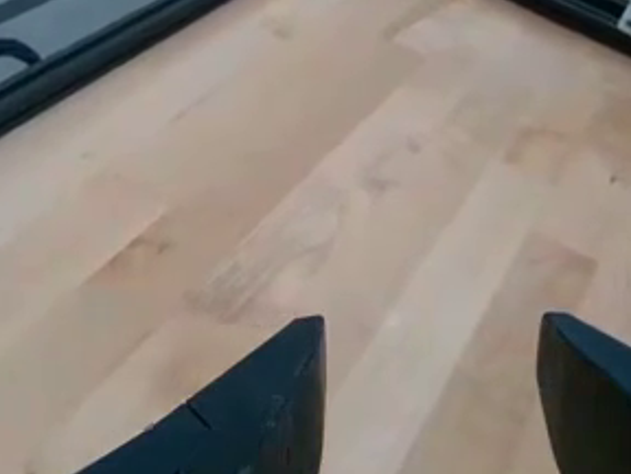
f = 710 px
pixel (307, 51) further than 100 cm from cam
No

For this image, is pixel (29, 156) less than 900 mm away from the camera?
Yes

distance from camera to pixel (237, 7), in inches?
About 22.7 in

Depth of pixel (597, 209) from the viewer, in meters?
About 0.487 m

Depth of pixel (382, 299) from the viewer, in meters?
About 0.401 m

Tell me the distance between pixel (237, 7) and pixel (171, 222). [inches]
About 9.5 in

